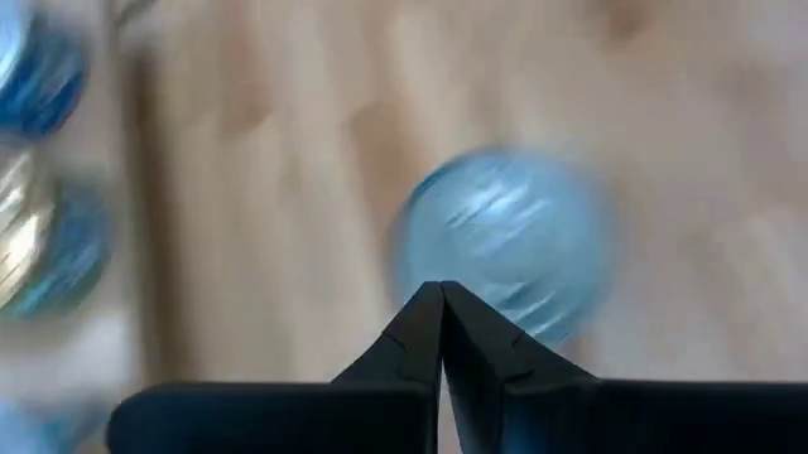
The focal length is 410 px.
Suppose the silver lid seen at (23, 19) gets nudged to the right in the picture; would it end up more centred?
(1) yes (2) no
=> (1)
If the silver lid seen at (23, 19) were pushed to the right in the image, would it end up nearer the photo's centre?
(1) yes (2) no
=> (1)
